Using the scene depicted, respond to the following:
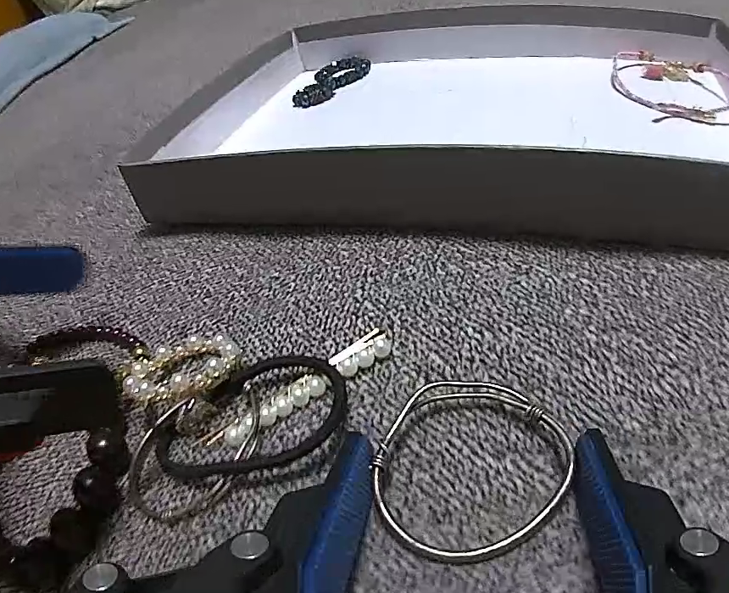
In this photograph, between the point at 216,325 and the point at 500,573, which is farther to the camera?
the point at 216,325

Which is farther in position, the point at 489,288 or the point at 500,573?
the point at 489,288

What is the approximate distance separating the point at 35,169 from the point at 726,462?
19.37 inches

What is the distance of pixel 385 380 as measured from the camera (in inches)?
5.76

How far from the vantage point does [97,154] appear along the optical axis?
0.35m

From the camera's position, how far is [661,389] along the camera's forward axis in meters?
0.12

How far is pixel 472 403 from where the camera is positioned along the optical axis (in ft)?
0.44

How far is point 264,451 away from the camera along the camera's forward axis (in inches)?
5.42

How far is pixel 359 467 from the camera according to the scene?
11.1cm

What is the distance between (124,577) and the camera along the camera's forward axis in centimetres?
7.2

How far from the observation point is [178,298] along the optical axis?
7.75 inches

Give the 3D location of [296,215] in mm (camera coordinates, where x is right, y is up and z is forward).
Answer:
(-28, 32, 206)

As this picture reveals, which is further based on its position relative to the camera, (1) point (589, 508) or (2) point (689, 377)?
(2) point (689, 377)

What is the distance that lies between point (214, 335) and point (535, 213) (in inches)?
4.64

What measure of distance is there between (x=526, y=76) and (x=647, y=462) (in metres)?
0.24

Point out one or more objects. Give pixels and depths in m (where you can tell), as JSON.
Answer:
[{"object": "black hair tie", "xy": [256, 416]}, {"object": "silver wire bangle", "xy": [474, 472]}, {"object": "pink bracelet", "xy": [676, 90]}, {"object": "grey tray", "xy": [476, 200], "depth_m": 0.172}, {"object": "black bead bracelet", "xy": [332, 81]}]

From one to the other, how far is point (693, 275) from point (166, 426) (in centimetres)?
17.5

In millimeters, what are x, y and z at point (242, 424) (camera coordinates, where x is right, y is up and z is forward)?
(-35, -35, 143)
